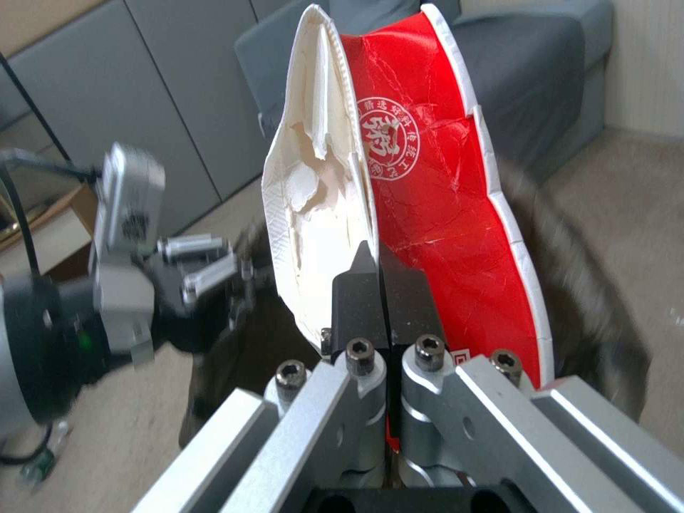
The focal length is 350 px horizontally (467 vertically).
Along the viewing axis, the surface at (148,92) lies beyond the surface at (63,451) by 64.9 centimetres.
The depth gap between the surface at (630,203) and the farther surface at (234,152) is 112.4 centimetres.
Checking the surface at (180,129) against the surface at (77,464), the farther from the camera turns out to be the surface at (180,129).
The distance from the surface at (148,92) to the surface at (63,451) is 121.3 centimetres.
